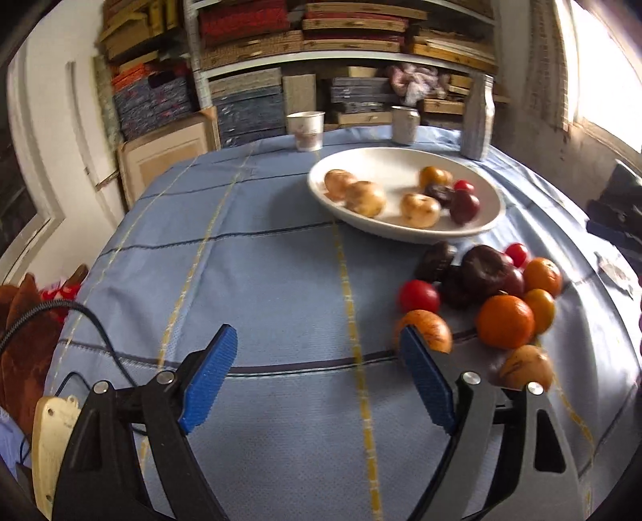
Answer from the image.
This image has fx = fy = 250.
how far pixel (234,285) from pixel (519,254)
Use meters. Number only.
0.29

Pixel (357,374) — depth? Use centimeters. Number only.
15

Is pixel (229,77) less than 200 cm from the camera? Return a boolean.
true

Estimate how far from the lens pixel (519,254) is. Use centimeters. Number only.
19

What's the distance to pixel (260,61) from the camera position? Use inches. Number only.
36

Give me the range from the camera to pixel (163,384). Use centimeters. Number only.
6

